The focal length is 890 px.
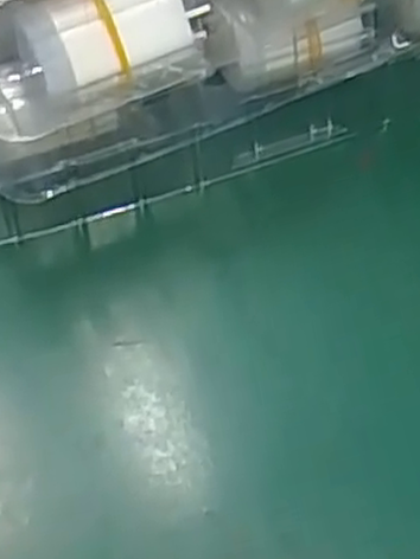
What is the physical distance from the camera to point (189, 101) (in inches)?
13.43

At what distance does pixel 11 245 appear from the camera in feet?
1.094

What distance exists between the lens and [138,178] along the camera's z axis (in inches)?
13.40

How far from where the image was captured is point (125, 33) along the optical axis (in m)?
0.293

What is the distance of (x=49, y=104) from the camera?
11.86 inches

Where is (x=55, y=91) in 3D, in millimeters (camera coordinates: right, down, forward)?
(-52, -64, 294)

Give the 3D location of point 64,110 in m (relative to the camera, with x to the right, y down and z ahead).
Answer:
(-0.051, -0.059, 0.303)

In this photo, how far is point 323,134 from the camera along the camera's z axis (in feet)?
1.179

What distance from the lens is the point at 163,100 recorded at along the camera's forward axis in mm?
335

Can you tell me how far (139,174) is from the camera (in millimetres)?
339

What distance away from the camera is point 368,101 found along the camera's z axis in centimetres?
36.8

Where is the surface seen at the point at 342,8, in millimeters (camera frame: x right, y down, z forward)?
(52, -106, 340)
